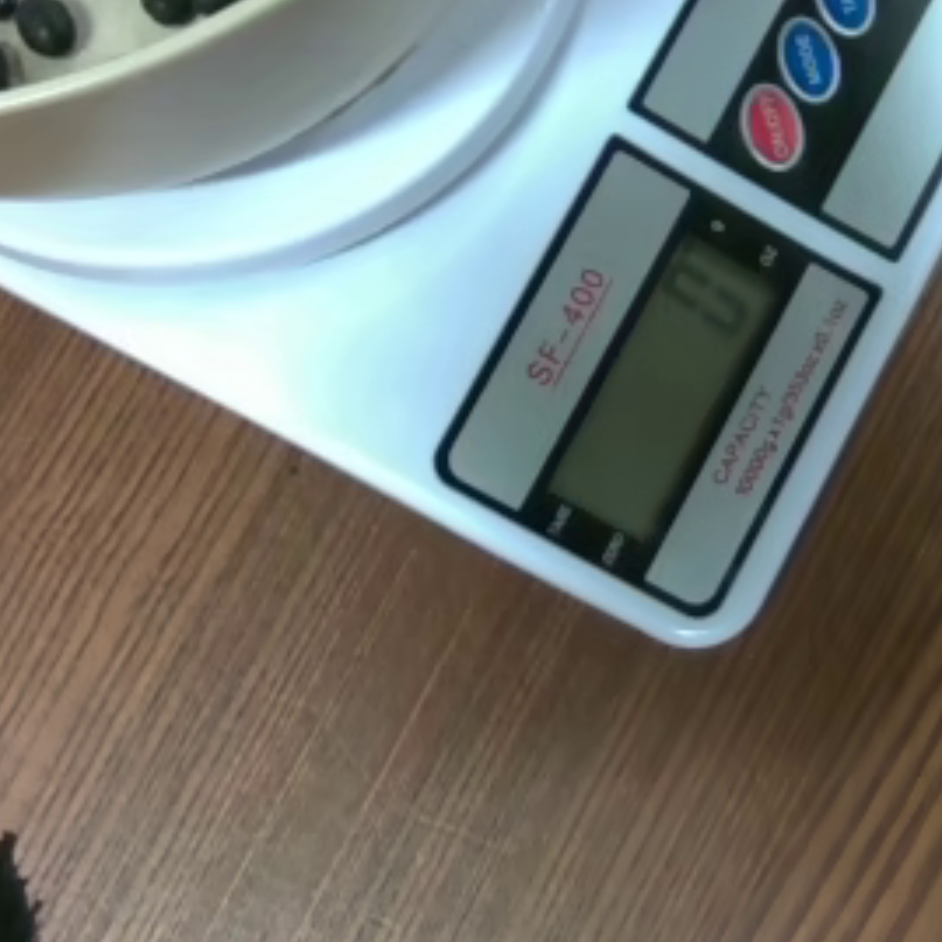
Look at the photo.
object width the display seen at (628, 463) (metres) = 0.020
